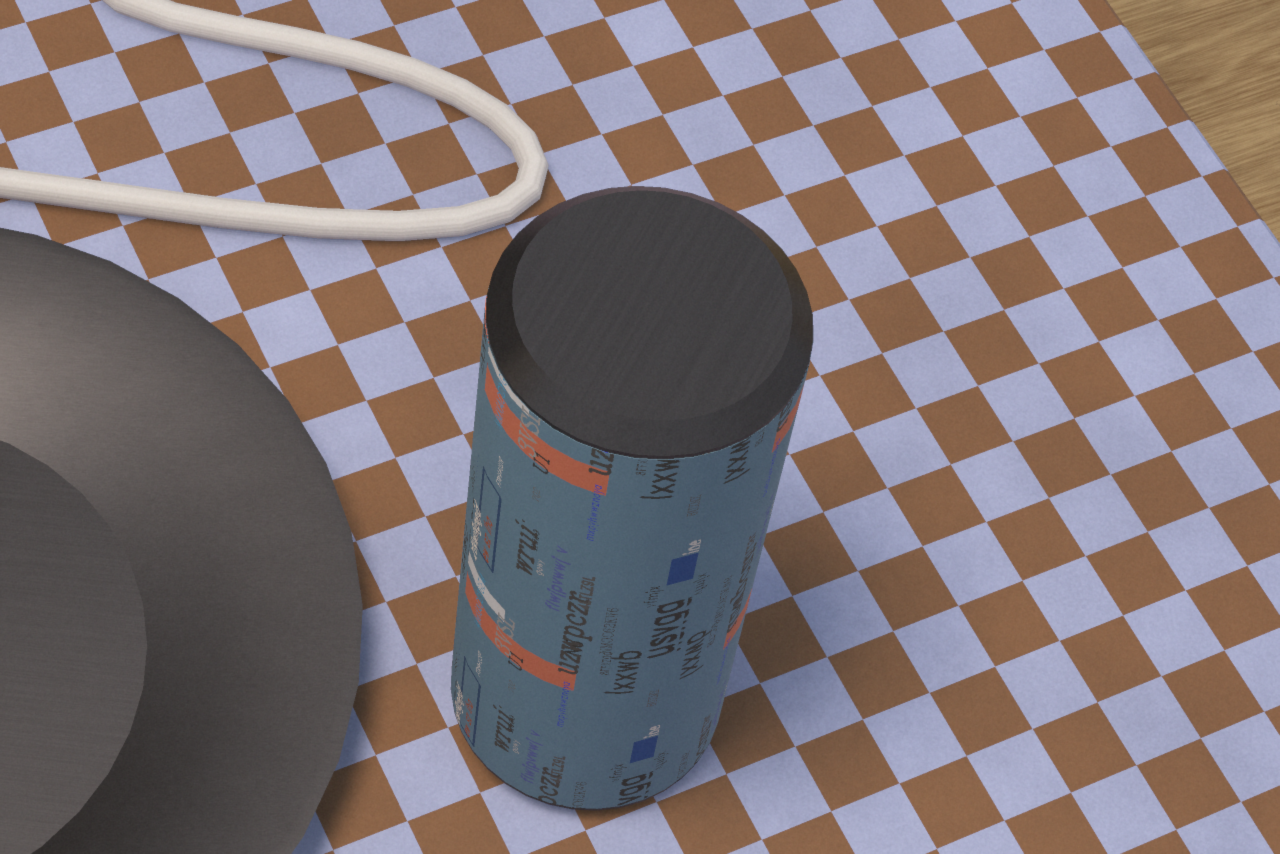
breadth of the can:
0.052m
